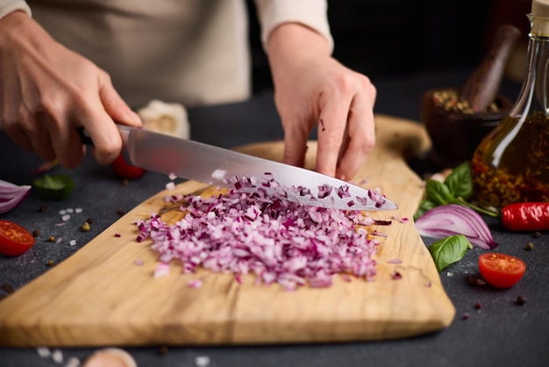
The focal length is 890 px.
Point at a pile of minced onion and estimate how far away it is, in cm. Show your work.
Location: (264, 237)
Edges: (136, 223), (374, 248)
Span in the image = sqrt((374 - 136)^2 + (248 - 223)^2) = 239 px
Physical span ≈ 16.2 cm
Distance from the camera = focal length * physical span / span in the image = 890 * 16.2 / 239 = 60.3 cm
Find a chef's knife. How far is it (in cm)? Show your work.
Location: (242, 169)
Edges: (124, 143), (395, 206)
Span in the image = sqrt((395 - 124)^2 + (206 - 143)^2) = 278 px
Physical span ≈ 20.7 cm
Distance from the camera = focal length * physical span / span in the image = 890 * 20.7 / 278 = 66.3 cm
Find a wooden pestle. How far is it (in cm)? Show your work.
Location: (489, 70)
Edges: (471, 108), (512, 25)
Span in the image = sqrt((512 - 471)^2 + (108 - 25)^2) = 93 px
Physical span ≈ 7.9 cm
Distance from the camera = focal length * physical span / span in the image = 890 * 7.9 / 93 = 75.6 cm
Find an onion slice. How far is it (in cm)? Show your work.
Location: (455, 225)
Edges: (419, 217), (491, 233)
Span in the image = sqrt((491 - 419)^2 + (233 - 217)^2) = 74 px
Physical span ≈ 5.4 cm
Distance from the camera = focal length * physical span / span in the image = 890 * 5.4 / 74 = 64.9 cm
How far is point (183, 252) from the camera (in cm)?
59.0
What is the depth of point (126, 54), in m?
0.860
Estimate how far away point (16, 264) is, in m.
0.613
